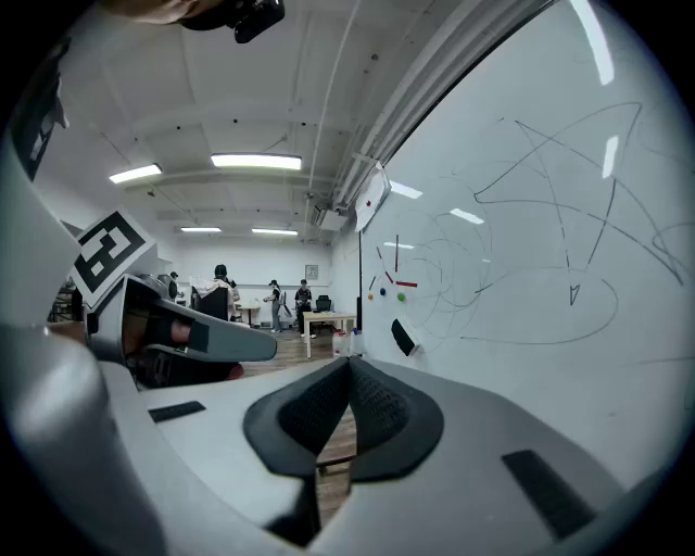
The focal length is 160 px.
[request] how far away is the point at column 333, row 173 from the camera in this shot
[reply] 291 cm
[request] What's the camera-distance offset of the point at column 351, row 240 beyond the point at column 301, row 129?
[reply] 204 cm
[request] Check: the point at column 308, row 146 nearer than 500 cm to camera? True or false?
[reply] true
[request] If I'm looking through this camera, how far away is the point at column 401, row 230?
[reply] 53 cm
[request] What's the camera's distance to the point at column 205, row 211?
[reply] 353 cm
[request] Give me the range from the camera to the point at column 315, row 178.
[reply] 294 cm
